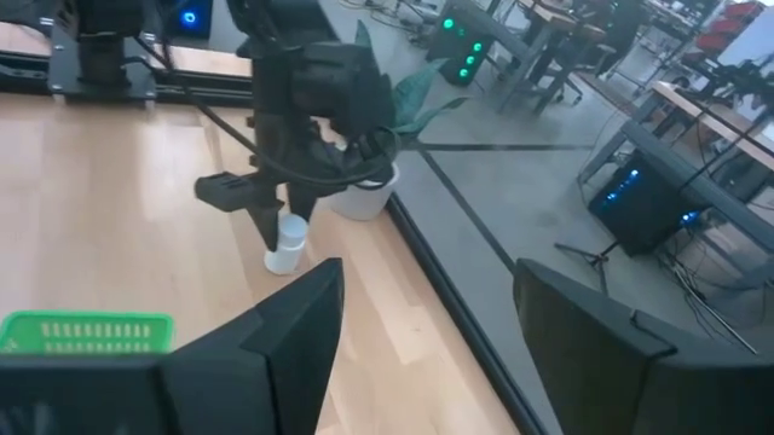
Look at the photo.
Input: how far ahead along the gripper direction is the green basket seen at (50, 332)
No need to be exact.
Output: Approx. 17 cm.
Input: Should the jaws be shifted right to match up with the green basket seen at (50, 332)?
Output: No
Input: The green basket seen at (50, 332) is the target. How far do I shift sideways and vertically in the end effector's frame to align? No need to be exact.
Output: 29 cm to the left and 15 cm down.
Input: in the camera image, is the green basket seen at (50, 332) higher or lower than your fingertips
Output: Lower.
